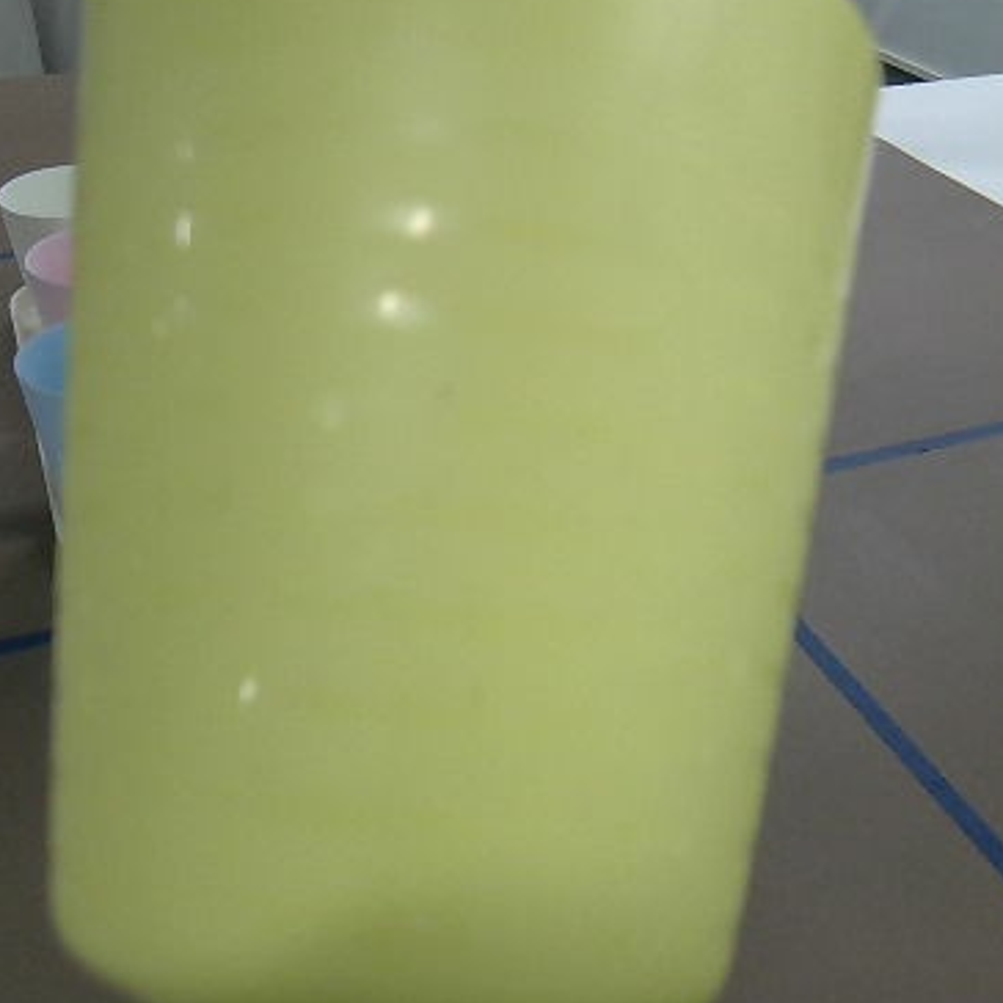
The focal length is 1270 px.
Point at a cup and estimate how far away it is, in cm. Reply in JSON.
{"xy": [469, 210], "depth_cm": 11.8}
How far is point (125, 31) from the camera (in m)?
0.131
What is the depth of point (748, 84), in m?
0.126
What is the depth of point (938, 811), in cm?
46.3
